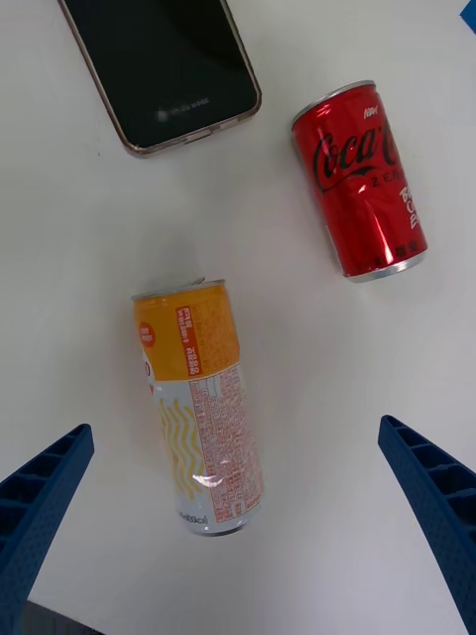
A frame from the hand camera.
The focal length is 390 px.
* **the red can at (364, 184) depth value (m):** 0.21
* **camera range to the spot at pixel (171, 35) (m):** 0.19
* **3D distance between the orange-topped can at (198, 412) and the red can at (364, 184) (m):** 0.15
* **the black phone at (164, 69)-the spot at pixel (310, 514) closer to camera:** black phone at (164, 69)
